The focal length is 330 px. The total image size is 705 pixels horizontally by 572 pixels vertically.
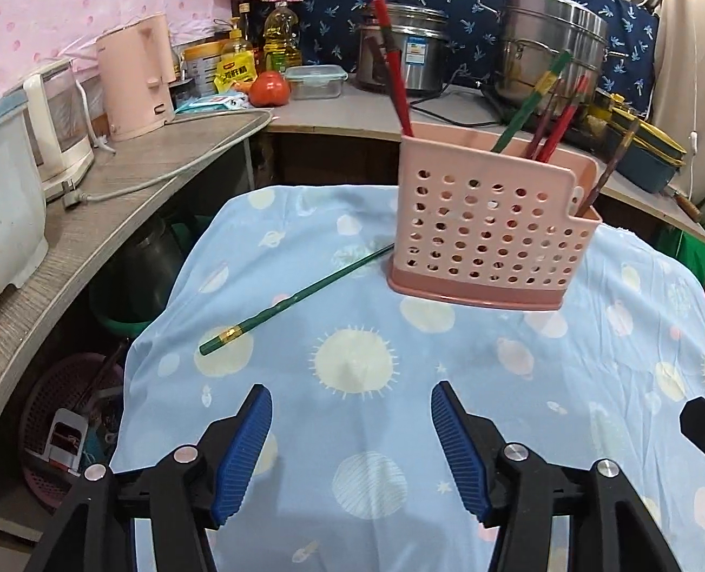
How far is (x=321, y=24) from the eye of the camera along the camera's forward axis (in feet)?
2.88

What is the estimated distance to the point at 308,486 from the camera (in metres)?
0.18

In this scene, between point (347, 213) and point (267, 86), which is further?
point (267, 86)

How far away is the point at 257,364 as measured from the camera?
0.25 metres

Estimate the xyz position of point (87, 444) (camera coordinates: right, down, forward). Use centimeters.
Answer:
(-44.5, 25.8, 37.6)

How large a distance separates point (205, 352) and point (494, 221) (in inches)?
10.01

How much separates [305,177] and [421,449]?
0.69m

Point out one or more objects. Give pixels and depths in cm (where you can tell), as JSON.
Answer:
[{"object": "white appliance", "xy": [60, 123]}, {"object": "blue patterned cloth", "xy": [593, 328], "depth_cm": 27.3}, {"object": "curved grey worktop", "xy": [79, 253], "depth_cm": 25.4}, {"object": "tomato", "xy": [269, 89], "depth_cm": 62.9}, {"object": "pink kettle", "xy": [136, 85], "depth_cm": 44.6}, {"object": "pink perforated holder", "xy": [485, 231], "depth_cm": 25.0}]

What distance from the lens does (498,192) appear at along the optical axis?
225 mm

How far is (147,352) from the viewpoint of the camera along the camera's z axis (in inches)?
9.72

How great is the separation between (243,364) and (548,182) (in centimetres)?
27.2

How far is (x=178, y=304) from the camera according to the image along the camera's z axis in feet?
0.94

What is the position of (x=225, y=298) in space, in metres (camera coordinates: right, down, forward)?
(-0.115, 0.010, 0.287)

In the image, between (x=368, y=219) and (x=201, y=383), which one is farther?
(x=368, y=219)

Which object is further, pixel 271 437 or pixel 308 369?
pixel 308 369

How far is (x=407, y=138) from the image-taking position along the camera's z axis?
0.22 meters

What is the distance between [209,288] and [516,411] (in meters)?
0.29

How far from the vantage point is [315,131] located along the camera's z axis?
0.56m
